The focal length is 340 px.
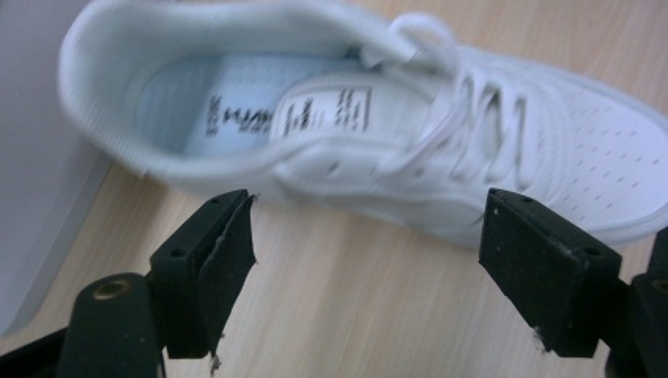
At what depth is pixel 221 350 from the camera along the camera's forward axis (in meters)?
0.20

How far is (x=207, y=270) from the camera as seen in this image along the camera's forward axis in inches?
2.70

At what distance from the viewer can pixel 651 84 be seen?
21.3cm

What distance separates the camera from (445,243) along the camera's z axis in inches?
7.93

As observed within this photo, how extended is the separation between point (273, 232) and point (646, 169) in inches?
7.41

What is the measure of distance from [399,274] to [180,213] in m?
0.14

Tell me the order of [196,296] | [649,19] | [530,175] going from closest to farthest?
[196,296]
[530,175]
[649,19]

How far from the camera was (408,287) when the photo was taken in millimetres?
198

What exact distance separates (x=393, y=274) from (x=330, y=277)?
3.7 centimetres

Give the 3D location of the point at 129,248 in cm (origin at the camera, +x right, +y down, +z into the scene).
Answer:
(-12.1, 3.6, 20.3)

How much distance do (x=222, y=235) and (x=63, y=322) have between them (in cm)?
19.1

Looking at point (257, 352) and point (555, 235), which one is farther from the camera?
point (257, 352)

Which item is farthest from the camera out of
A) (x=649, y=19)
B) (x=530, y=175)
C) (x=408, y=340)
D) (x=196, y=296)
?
(x=649, y=19)

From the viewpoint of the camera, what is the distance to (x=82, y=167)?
0.20 metres

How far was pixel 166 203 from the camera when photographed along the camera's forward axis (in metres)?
0.21

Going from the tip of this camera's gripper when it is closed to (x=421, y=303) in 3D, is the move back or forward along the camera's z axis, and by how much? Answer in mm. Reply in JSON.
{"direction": "forward", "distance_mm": 85}

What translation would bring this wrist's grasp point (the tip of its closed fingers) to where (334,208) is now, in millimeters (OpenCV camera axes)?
(-9, 6, 92)

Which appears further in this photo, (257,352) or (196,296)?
(257,352)

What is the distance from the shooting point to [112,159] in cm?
21.0

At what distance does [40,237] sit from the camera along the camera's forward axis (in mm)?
196

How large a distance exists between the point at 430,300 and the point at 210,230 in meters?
0.16

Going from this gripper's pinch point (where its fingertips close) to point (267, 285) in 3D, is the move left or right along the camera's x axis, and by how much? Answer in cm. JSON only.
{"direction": "left", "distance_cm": 4.9}

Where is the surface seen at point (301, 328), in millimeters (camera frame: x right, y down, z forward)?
(-18, 81, 196)

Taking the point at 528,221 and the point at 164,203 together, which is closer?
the point at 528,221

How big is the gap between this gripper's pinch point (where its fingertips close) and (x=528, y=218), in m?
0.05

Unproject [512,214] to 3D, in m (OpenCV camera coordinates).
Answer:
(0.044, 0.006, 0.082)

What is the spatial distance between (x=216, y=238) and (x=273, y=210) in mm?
129
